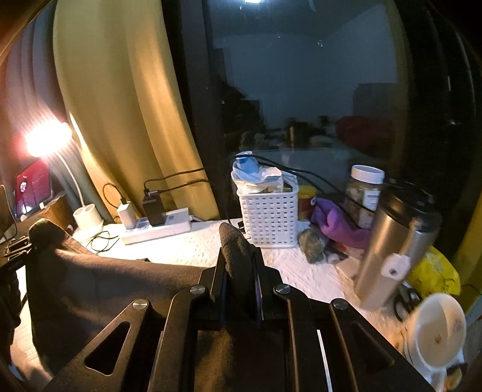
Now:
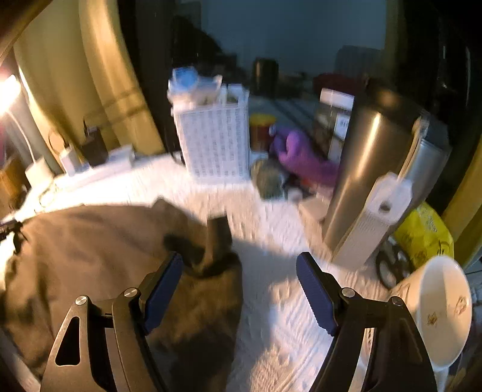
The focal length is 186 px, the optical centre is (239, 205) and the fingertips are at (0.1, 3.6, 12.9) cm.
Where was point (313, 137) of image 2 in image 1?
[346, 210]
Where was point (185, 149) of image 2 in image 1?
[248, 223]
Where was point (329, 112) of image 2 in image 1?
[358, 186]
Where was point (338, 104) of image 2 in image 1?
[365, 180]
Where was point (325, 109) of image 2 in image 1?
[355, 183]
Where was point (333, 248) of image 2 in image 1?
[362, 296]
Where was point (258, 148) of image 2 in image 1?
[302, 217]
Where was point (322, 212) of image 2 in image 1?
[353, 270]
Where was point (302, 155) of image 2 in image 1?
[339, 228]
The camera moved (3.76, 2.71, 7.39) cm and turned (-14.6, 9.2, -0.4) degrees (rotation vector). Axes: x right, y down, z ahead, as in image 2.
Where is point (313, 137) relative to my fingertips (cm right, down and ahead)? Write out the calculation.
In image 1: (346, 210)
Lens distortion: too large to triangulate
Estimated depth ≈ 22.5 cm
Right of the camera ≈ 10.0 cm
Down from the camera ≈ -9.1 cm
From the fingertips = (right, down, depth) − fingertips = (10.0, -9.1, 22.5) − (0.1, 3.6, 12.9) = (9.9, -12.7, 9.6) cm
Between the fingers? no
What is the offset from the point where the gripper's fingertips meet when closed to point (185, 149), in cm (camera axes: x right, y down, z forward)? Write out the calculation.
In image 1: (248, 223)
Lens distortion: too large to triangulate
Estimated depth ≈ 24.1 cm
Right of the camera ≈ -7.5 cm
Down from the camera ≈ -7.8 cm
From the fingertips = (right, down, depth) − fingertips = (-7.5, -7.8, 24.1) − (0.1, 3.6, 12.9) = (-7.6, -11.4, 11.2) cm
Between the fingers? no
